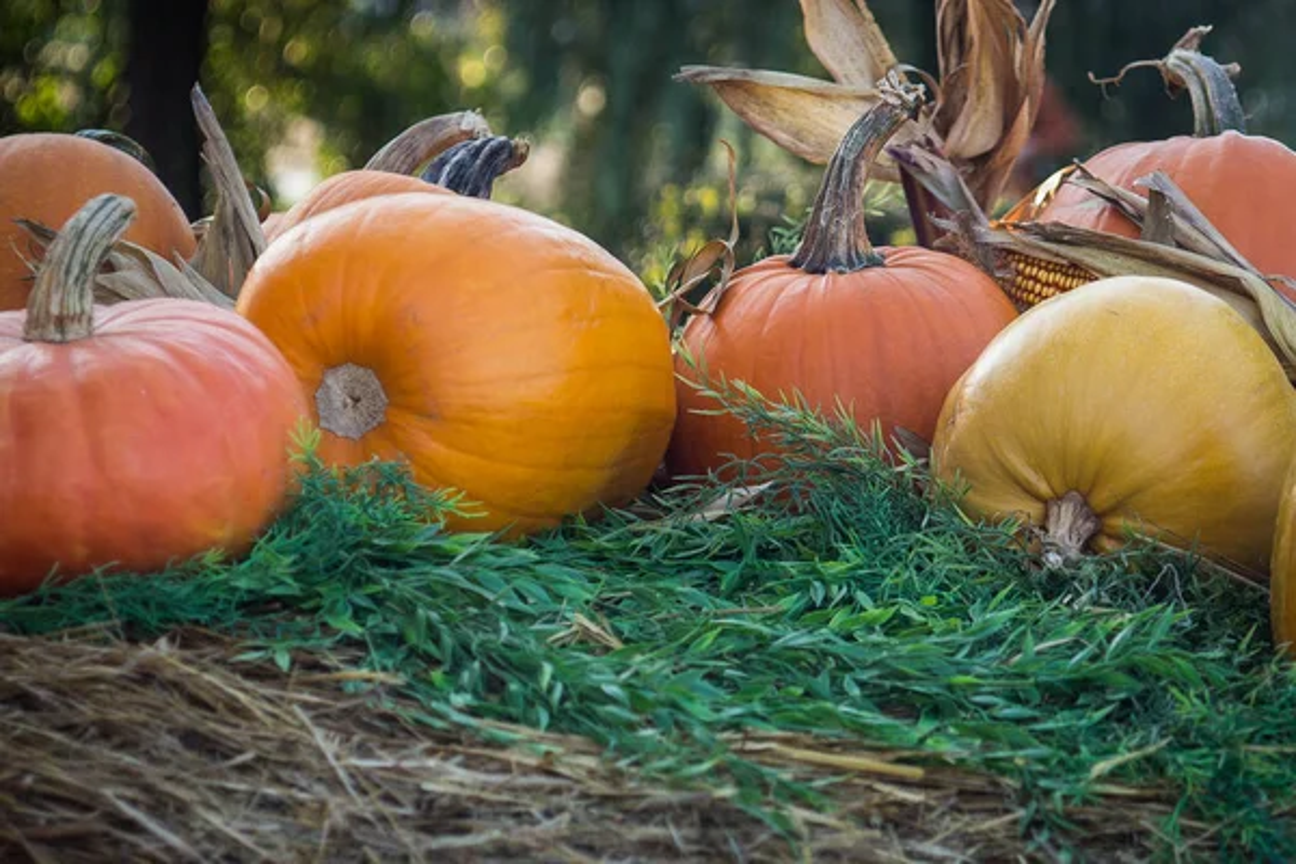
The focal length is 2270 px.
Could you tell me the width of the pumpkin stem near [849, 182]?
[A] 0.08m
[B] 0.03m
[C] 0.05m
[B] 0.03m
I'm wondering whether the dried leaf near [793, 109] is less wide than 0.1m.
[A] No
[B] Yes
[B] Yes
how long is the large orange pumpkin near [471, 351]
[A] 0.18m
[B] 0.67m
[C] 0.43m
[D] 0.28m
[D] 0.28m
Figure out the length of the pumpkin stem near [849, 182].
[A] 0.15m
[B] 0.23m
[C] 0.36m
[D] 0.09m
[A] 0.15m
